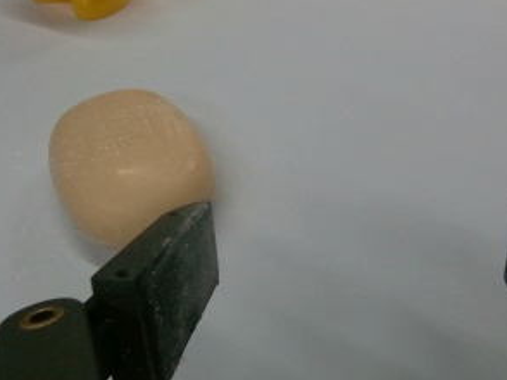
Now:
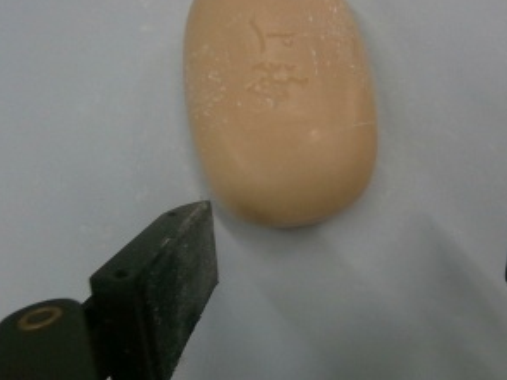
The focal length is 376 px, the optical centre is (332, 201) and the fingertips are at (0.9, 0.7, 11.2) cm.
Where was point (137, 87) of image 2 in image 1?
[13, 204]
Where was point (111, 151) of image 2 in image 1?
out of view
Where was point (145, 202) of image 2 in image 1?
[25, 279]
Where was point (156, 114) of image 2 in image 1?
[32, 216]
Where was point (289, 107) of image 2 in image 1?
[133, 151]
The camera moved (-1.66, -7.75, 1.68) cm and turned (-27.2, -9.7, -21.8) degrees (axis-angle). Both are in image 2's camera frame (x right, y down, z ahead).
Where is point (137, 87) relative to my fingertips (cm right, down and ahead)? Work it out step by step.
Same point in image 1: (13, 204)
Lens distortion: small
With the camera's turn undone = (13, 204) rotated by (27.2, 9.7, 21.8) degrees = (119, -95)
Disparity in y = -95 - 87 = -182 px
Pixels from centre = -95 - 201 = -296 px
Depth = (focal length × move down - pixels from centre × move ahead) / disparity = (376 × (-7.75) - (-296) × 1.68) / (-182) = (-2914 - (-497.28)) / (-182) = -2416.72 / (-182) = 13.3 cm
Right of the camera = (x - centre x) × depth / focal length = (137 - 332) × 13.3 / 376 = -6.9 cm
Down from the camera = (y - centre y) × depth / focal length = (87 - 201) × 13.3 / 376 = -4.0 cm
From the fingertips = (right, down, depth) - fingertips = (-6.9, -4.0, 13.3) - (0.9, 0.7, 11.2) = (-7.8, -4.7, 2.1) cm
Between the fingers? no
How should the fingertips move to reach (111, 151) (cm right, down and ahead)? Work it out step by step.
Same point in image 1: out of view, so can't triangulate
Estimated depth ≈ 12.8 cm
Right of the camera = (x - centre x) × depth / focal length = (111 - 332) × 12.8 / 376 = -7.5 cm
Down from the camera = (y - centre y) × depth / focal length = (151 - 201) × 12.8 / 376 = -1.7 cm
From the fingertips = (right, down, depth) - fingertips = (-7.5, -1.7, 12.8) - (0.9, 0.7, 11.2) = (-8.4, -2.4, 1.6) cm
Between the fingers? no
